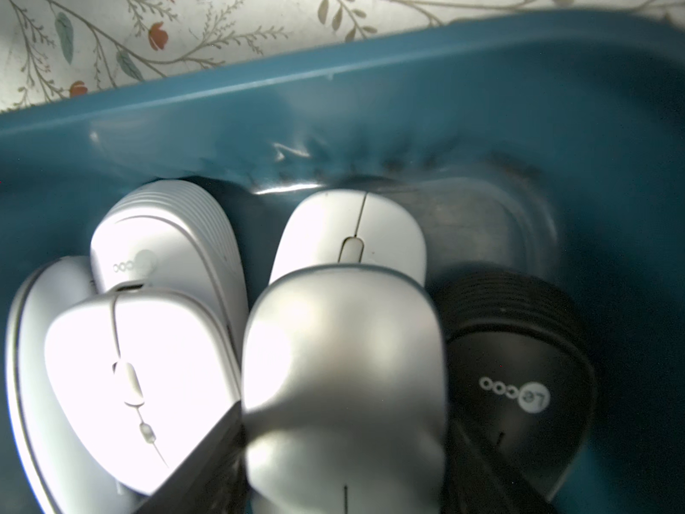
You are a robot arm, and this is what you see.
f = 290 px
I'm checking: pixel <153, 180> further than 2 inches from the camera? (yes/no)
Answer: yes
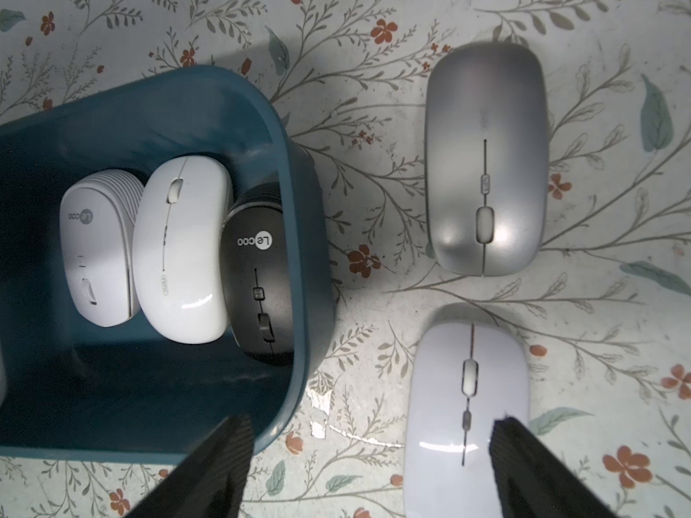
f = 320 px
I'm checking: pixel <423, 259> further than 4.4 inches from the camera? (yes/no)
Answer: yes
